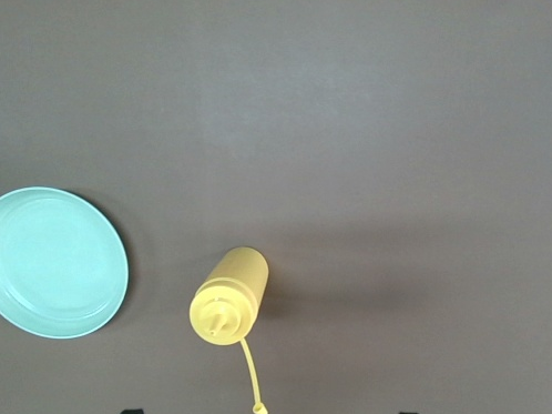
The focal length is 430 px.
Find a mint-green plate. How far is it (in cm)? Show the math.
Location: (49, 256)
Edges: (49, 188), (49, 336)
Span in pixels = 336 - 188 = 148 px
Real span ≈ 19.9 cm
Distance from the camera = focal length · real span / span in pixels = 430 · 19.9 / 148 = 57.8 cm
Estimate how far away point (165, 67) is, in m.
0.51
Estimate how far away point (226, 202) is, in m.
0.55
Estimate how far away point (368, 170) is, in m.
0.53
